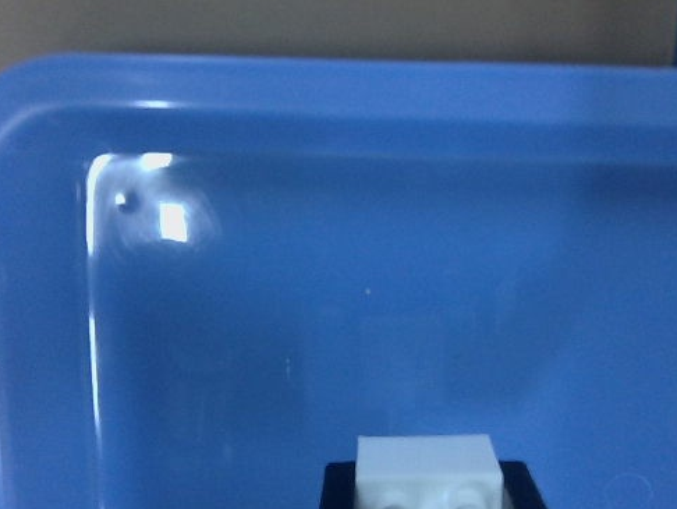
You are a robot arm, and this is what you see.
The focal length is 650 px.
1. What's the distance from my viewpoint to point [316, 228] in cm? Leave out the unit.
20
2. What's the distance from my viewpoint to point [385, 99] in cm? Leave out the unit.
16
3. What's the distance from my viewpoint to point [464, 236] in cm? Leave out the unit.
19
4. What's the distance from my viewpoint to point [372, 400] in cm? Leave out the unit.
20
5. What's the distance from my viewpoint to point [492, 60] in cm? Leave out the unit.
19
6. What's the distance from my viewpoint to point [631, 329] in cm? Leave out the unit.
20
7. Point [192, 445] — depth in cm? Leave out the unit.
21
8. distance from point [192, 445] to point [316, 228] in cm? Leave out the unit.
8
